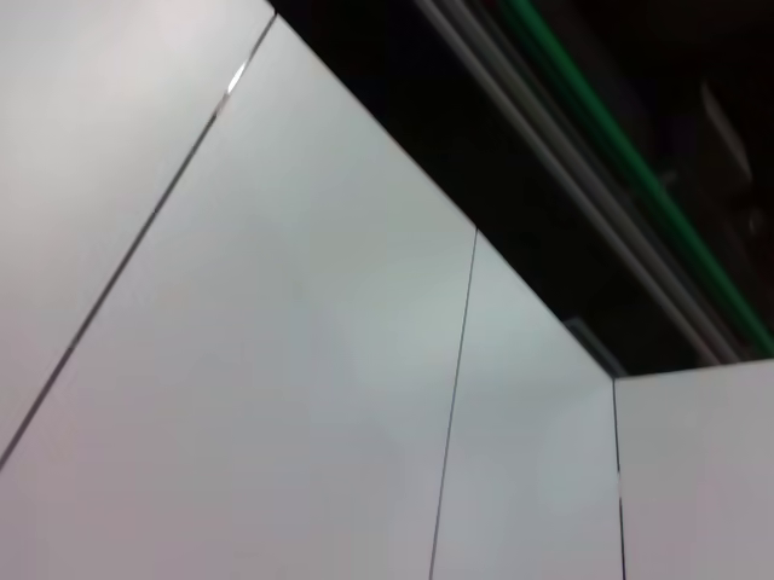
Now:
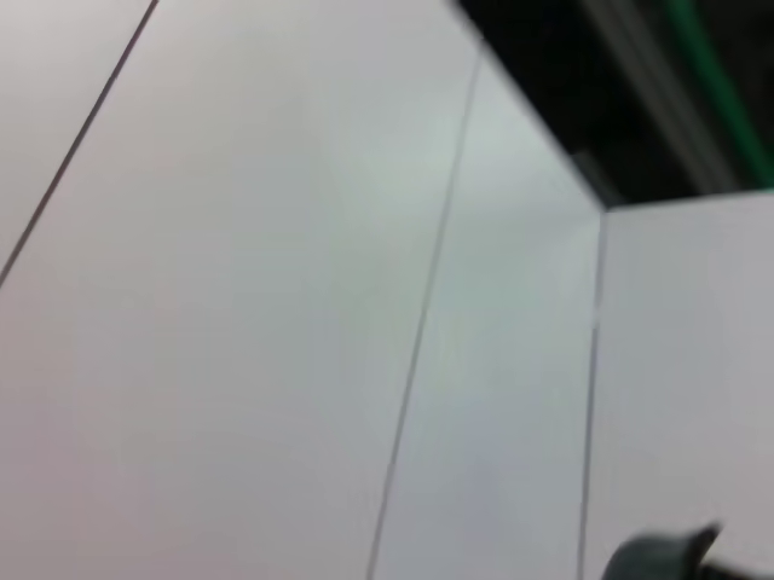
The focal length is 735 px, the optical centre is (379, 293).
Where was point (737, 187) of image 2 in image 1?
[740, 359]
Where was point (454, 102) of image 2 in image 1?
[458, 276]
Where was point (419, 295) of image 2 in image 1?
[429, 476]
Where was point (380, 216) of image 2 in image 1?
[387, 392]
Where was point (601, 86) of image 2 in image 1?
[594, 258]
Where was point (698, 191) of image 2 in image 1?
[699, 359]
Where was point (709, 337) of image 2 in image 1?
[738, 518]
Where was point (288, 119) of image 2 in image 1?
[295, 295]
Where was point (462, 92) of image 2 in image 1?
[465, 266]
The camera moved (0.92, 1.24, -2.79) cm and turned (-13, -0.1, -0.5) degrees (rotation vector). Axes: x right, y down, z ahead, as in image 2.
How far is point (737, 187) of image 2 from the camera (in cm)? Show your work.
Match in image 1: (740, 359)
Lens distortion: small
Without the rotation = (740, 359) rotated by (13, 0.1, 0.5) degrees = (744, 195)
Shift in y = 195 - 187 = 8 px, too small to triangulate
Estimated depth: about 347.2 cm
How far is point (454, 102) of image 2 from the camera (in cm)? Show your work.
Match in image 1: (458, 276)
Lens distortion: small
Without the rotation = (458, 276) rotated by (13, 0.1, 0.5) degrees = (463, 106)
Shift in x = 463 - 454 = 9 px, too small to triangulate
Estimated depth: about 102.3 cm
